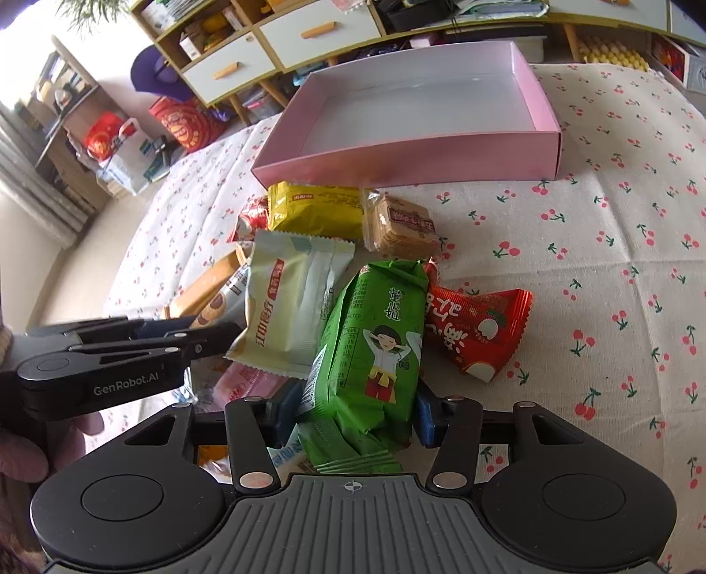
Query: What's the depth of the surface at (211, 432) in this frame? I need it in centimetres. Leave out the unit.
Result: 8.2
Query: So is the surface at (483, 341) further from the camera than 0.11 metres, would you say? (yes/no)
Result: Yes
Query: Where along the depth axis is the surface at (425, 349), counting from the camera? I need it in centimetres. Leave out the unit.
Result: 18.6
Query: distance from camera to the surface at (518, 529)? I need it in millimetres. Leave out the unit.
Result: 40
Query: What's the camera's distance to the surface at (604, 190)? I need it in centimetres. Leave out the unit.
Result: 18.1
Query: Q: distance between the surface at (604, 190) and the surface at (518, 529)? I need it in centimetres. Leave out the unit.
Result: 24.5
